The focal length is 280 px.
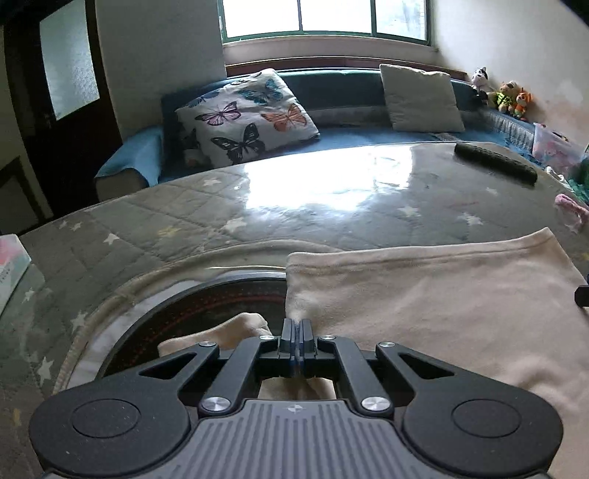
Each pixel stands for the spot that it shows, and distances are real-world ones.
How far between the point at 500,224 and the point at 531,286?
9.9 centimetres

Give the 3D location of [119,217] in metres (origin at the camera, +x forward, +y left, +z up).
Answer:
(0.305, 0.234, 0.055)

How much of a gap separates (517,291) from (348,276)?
0.485 feet

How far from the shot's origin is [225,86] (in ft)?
4.068

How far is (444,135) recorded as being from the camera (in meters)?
1.460

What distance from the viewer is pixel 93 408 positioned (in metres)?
0.050

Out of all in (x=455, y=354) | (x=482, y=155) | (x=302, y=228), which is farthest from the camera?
(x=482, y=155)

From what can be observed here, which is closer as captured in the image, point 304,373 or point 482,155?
point 304,373

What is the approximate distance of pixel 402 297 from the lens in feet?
0.613

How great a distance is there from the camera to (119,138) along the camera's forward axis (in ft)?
4.716

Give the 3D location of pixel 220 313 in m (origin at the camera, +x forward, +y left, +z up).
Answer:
(0.192, 0.056, -0.039)

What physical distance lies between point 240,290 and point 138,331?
88mm

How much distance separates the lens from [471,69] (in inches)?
63.44

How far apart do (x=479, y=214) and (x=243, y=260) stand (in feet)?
0.846

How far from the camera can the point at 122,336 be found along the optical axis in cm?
17.7

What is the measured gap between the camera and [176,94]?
4.179 feet

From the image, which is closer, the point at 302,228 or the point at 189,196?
the point at 302,228

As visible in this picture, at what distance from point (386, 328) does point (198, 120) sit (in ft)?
4.380

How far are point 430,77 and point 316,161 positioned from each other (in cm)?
171.2

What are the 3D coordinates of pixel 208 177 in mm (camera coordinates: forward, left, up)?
(355, 122, 113)

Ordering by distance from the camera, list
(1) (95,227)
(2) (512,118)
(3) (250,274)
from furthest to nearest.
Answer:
(2) (512,118), (1) (95,227), (3) (250,274)

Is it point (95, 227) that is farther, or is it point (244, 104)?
point (244, 104)

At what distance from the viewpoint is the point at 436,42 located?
6.028 ft
